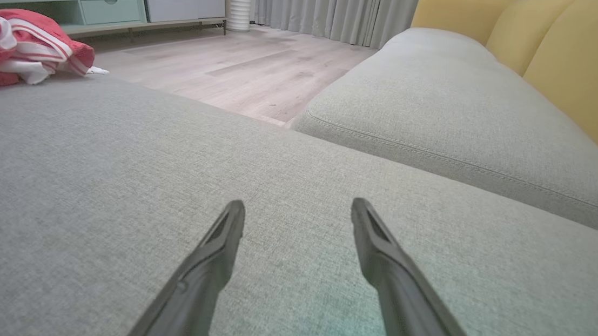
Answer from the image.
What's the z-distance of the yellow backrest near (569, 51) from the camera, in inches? 32.7 in.
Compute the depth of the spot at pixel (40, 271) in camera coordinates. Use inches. 4.4 in.
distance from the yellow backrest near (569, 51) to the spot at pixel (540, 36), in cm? 39.8 cm.
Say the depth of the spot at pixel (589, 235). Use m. 0.211 m.
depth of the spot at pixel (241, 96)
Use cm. 142.9 cm.
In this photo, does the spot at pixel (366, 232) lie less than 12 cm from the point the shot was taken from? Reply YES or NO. YES.
